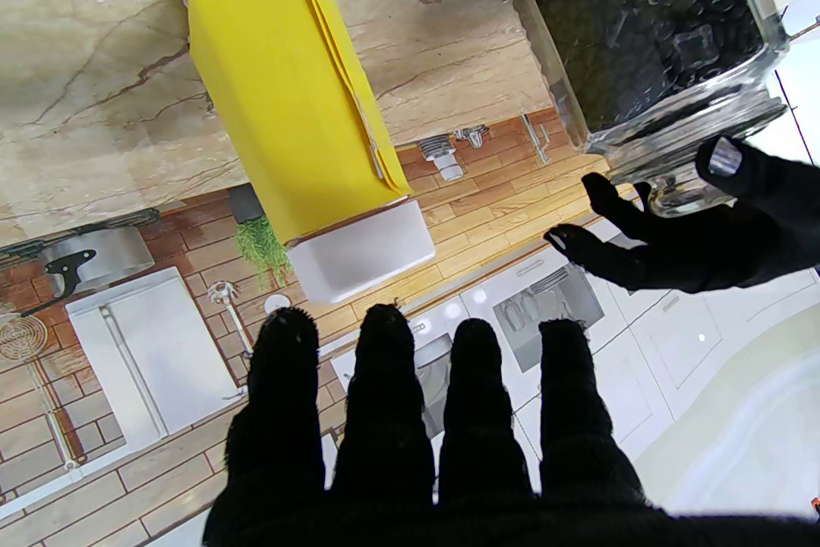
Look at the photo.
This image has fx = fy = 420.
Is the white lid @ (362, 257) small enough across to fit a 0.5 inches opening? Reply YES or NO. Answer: NO.
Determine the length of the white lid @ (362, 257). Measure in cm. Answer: Approx. 6.8 centimeters.
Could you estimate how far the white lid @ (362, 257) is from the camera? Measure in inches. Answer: Approx. 7.5 inches.
